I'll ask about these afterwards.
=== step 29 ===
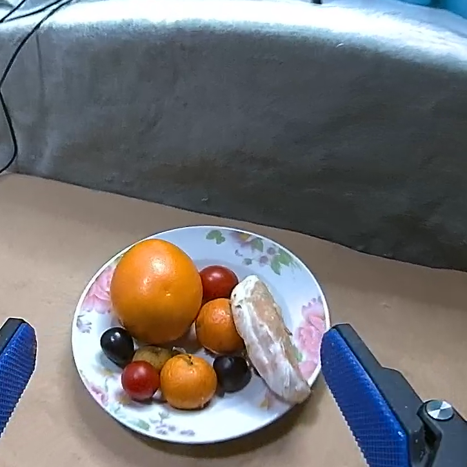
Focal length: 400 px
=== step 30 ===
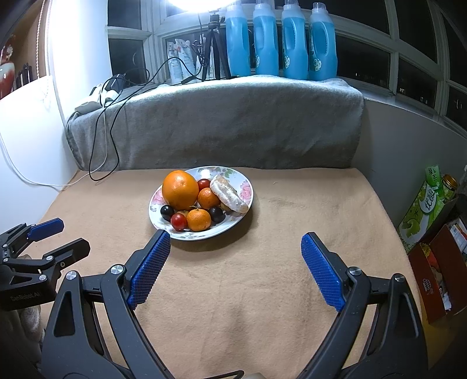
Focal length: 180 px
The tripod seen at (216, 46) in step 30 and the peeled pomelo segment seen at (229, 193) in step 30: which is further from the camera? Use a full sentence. Of the tripod seen at (216, 46) in step 30 and the peeled pomelo segment seen at (229, 193) in step 30, the one sitting further away is the tripod.
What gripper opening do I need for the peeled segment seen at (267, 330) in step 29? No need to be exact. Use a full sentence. From the image, the width of the peeled segment seen at (267, 330) in step 29 is estimated at 3cm.
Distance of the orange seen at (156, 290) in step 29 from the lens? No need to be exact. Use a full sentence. By my estimate, the orange seen at (156, 290) in step 29 is 25cm from the camera.
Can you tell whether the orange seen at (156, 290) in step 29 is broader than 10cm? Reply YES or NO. NO
